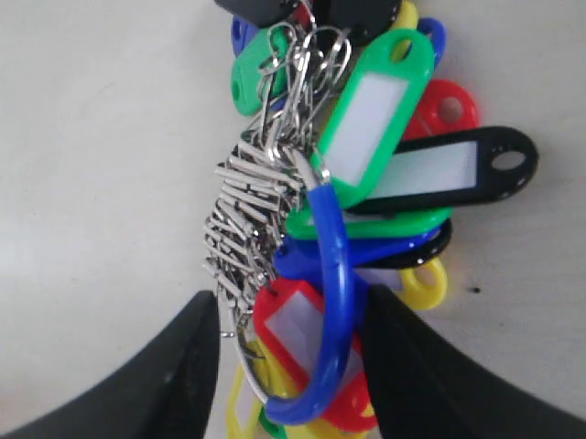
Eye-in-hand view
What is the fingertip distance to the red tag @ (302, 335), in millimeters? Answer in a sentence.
From the fingertips, the distance to the red tag @ (302, 335) comes to 5 mm.

